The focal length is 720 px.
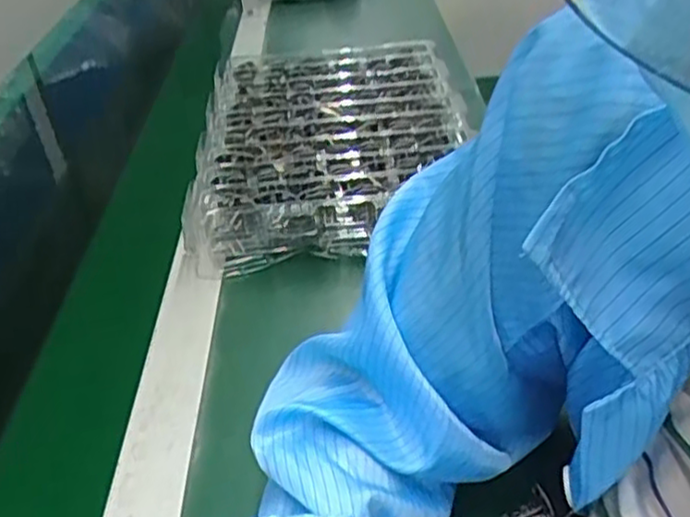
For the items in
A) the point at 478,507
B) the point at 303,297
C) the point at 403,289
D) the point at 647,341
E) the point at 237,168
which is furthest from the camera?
the point at 237,168

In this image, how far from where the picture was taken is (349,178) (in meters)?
0.673

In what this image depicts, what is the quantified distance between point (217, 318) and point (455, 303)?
0.979 feet

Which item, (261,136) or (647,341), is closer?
(647,341)

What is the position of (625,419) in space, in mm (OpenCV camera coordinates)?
(100, 57, 257)

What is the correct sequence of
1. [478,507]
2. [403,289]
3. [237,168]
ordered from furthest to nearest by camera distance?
[237,168]
[478,507]
[403,289]

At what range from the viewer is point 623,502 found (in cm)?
30.9

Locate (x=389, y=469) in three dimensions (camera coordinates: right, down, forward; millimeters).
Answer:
(23, 109, 374)

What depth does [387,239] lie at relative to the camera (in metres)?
0.394

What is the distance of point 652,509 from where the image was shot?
29.1 cm

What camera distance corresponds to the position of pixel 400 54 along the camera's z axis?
3.001 feet

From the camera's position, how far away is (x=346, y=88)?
845mm

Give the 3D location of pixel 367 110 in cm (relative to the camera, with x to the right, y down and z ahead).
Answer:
(2.4, -16.0, 78.1)

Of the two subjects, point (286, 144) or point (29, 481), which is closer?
point (29, 481)

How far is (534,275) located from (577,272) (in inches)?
2.12

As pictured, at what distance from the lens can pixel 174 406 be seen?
0.525m

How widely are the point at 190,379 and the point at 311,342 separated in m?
0.161

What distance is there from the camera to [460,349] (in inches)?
13.55

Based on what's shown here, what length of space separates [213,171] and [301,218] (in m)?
0.104

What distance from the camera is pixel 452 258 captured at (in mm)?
327

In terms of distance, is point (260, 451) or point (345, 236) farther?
point (345, 236)

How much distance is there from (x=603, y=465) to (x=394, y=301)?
0.136 meters

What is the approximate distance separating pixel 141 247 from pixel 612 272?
0.727 metres
